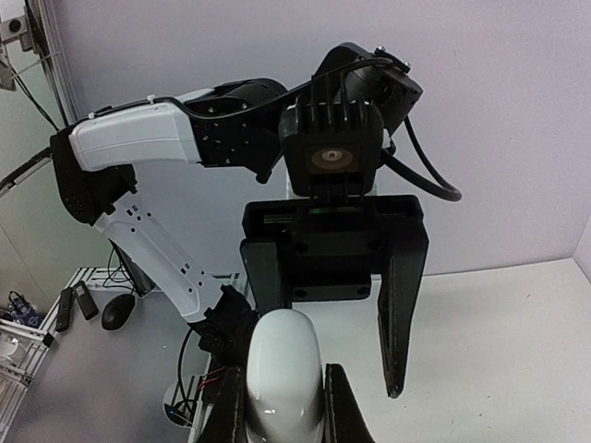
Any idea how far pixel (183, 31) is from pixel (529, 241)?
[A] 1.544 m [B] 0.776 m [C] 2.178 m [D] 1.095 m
B
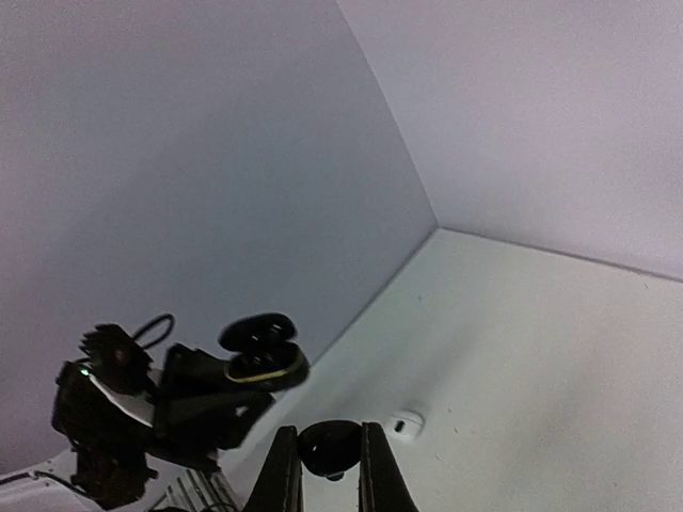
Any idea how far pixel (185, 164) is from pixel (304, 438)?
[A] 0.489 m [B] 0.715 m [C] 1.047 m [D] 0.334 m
A
